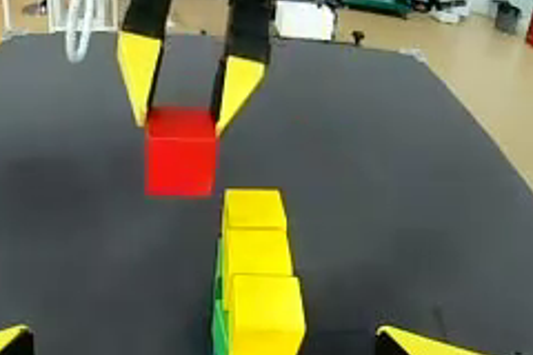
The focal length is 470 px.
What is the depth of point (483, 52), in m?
3.258
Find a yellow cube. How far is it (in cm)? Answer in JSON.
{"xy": [263, 302], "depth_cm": 19.7}
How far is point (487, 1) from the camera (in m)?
4.242
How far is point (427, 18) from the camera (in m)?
3.833
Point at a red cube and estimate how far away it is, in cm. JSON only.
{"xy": [178, 132], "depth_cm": 20.4}
